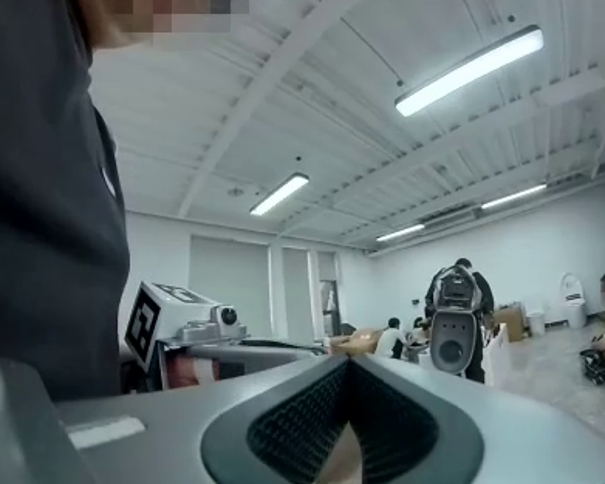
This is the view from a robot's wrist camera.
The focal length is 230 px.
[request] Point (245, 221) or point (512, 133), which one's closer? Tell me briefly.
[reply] Looks like point (512, 133).
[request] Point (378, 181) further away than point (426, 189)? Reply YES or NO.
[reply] NO
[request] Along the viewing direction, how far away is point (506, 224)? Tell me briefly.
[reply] It's 372 cm away.
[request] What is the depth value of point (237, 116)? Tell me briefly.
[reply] I'd estimate 187 cm.
